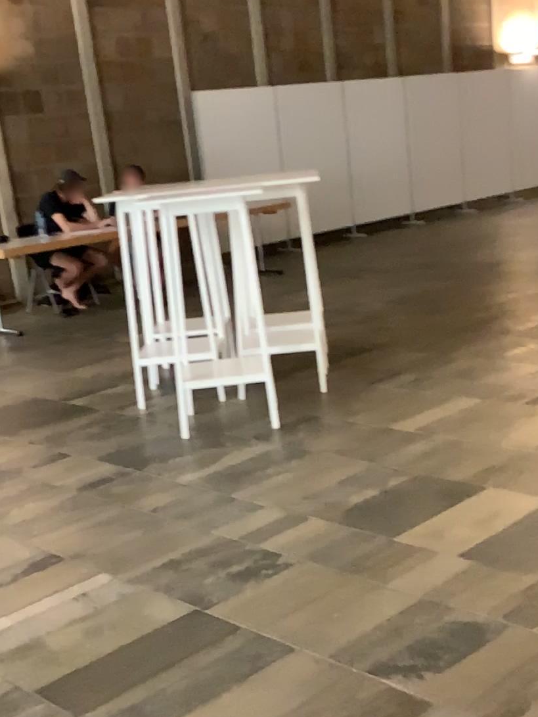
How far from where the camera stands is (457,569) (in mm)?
3332

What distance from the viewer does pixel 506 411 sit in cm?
488

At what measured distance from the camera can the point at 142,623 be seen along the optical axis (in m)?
3.23

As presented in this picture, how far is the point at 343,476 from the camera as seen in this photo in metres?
4.32

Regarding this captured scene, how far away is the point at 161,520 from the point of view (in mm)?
4057

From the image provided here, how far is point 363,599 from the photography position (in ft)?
10.5

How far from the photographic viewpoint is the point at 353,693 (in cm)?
268

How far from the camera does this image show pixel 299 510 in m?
4.00
